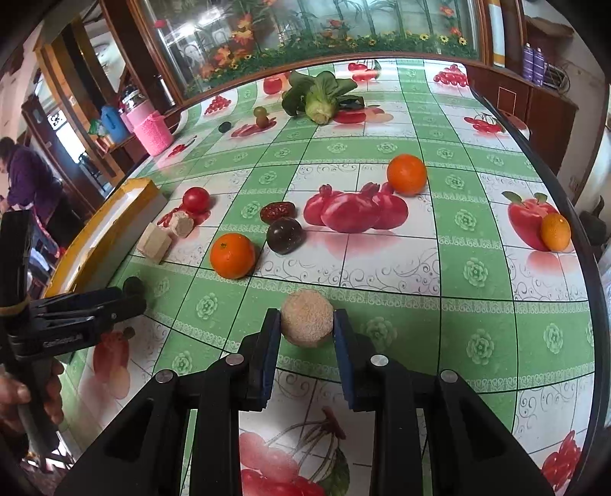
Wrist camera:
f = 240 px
When you look at this picture and think about how far things are from the camera, which would you say is nearer, the tomato at (196, 199) or the leafy green vegetable at (317, 97)? Answer: the tomato
does the camera sit more than 20 inches from the date at (278, 211) Answer: no
In this picture, how far from the camera is the plum at (285, 235)? Measure in inches. Answer: 6.6 inches
Estimate how far from the lens pixel (271, 422) is. Measure in inches. Answer: 4.3 inches
Tell me which of pixel (454, 192) and pixel (343, 121) is more distant from the lens. Answer: pixel (343, 121)
Distance between the leafy green vegetable at (317, 97) and the plum at (285, 235) please
Measure in inches. Answer: 9.7 inches
Judging from the image, how far is the date at (278, 211) from pixel (271, 422)? Measure in inches. Answer: 6.1 inches
I want to know how far pixel (391, 158) is from the camera. Measure in inches. Answer: 8.6 inches
